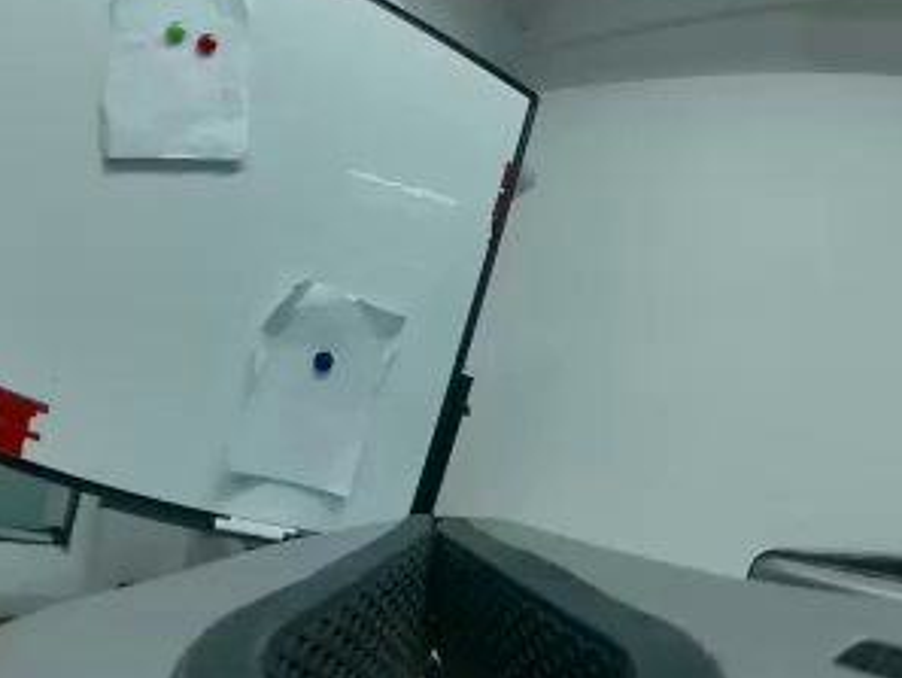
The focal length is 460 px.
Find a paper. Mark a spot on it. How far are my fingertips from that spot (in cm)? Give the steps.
Where the fingertips would meet: at (462, 503), depth ≈ 11.0 cm
Paper: at (326, 345), depth ≈ 68.7 cm
Forward = object depth - fingertip depth = 68.7 - 11.0 = 57.7 cm
Right of the fingertips ≈ -16.7 cm
Down from the fingertips ≈ 2.6 cm
Distance = √(forward² + right² + down²) = √(57.7² + (-16.7)² + 2.6²) = 60.1 cm
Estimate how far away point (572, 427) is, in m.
1.480
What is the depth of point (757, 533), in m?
1.026
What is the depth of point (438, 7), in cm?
201.2
